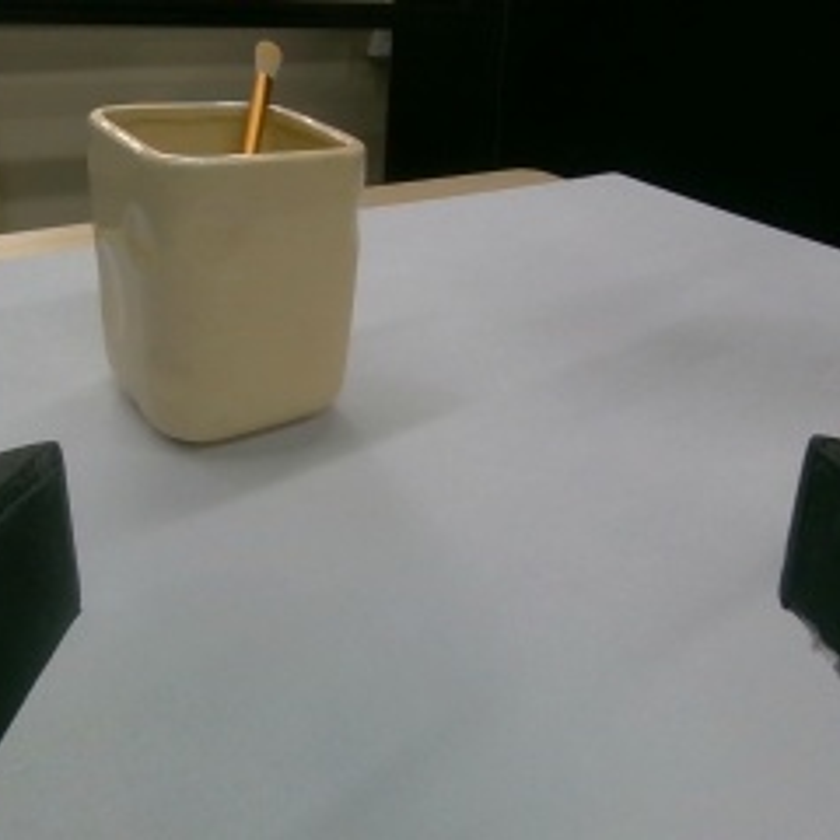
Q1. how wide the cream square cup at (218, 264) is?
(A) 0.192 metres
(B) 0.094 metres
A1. B

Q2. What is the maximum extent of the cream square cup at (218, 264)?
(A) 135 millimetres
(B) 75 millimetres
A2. A

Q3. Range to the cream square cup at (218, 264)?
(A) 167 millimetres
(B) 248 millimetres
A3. B

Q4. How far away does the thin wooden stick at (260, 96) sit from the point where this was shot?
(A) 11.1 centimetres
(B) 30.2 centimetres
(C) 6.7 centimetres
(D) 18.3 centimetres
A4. B

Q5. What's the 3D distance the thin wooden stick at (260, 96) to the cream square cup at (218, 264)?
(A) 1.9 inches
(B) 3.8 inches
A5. B

